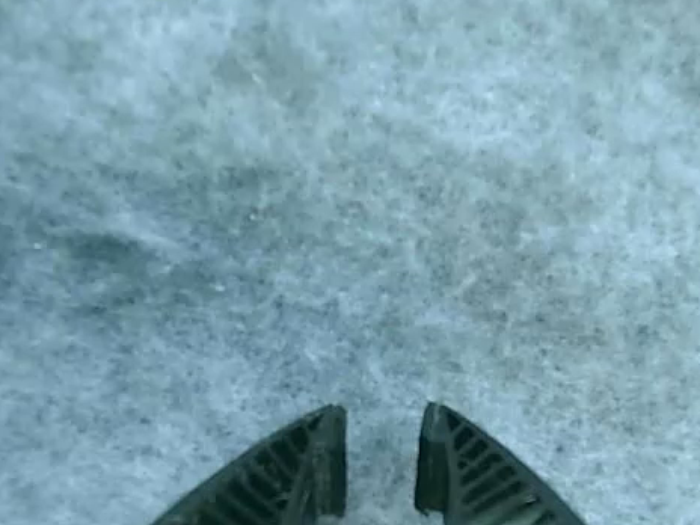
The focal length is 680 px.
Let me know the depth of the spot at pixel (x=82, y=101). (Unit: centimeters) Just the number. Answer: 11.8
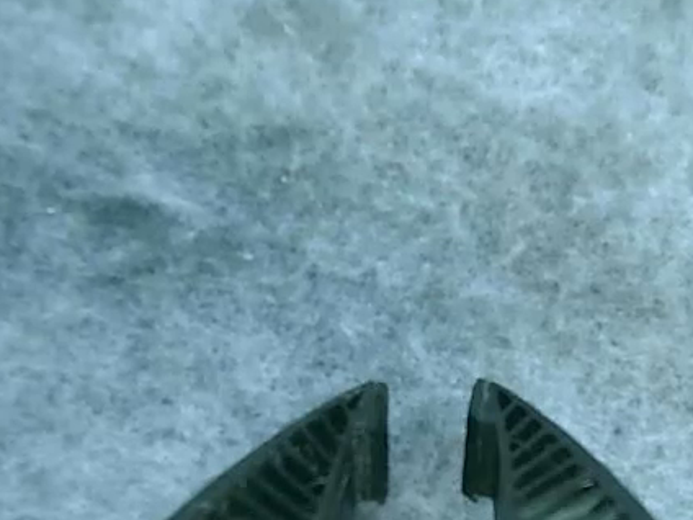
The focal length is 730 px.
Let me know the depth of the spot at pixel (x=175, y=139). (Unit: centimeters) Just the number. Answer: 11.9
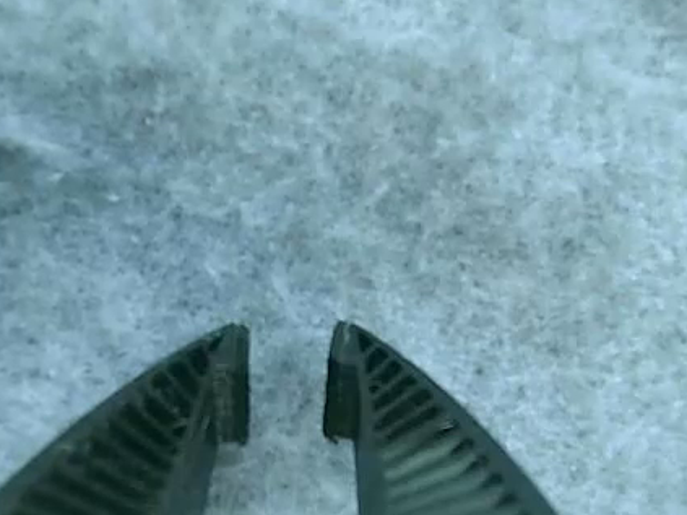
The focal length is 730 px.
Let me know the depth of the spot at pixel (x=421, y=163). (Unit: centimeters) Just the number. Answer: 12.7
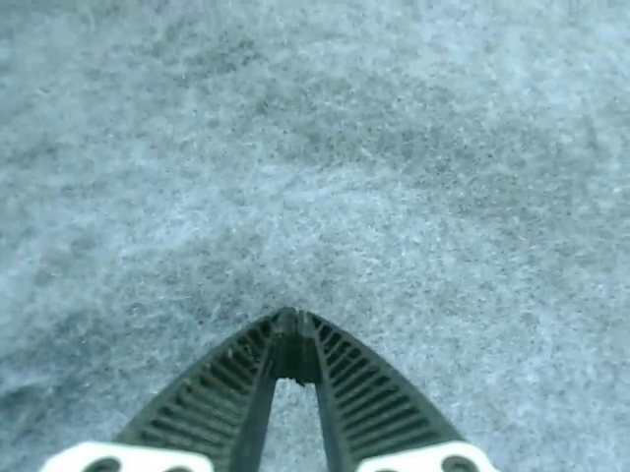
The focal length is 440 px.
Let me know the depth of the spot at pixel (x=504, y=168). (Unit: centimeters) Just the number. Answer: 16.6
